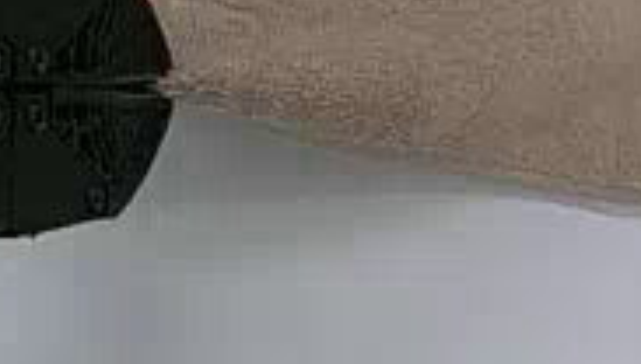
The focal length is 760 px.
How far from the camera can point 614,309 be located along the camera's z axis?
26.9cm

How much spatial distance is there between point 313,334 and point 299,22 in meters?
0.10

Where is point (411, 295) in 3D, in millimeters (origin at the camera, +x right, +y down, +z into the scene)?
(31, 37, 253)

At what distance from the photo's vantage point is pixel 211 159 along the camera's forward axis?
9.53 inches

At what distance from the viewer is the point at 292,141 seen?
24.8 cm

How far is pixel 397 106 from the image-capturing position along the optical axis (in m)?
0.26

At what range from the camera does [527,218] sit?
0.26m

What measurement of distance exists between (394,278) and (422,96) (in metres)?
0.06

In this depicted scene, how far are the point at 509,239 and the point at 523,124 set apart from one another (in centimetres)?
4.1

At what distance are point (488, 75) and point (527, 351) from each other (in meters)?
0.10

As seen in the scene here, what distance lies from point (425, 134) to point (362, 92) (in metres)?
0.03

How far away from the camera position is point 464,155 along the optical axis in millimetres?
262

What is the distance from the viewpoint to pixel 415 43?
25.3 cm

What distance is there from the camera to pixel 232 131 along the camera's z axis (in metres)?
0.24

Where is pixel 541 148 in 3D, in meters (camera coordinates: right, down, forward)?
(0.080, -0.012, 0.268)

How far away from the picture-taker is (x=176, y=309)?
237mm

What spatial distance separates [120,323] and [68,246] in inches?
1.05

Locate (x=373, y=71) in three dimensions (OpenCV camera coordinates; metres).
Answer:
(0.018, -0.037, 0.252)
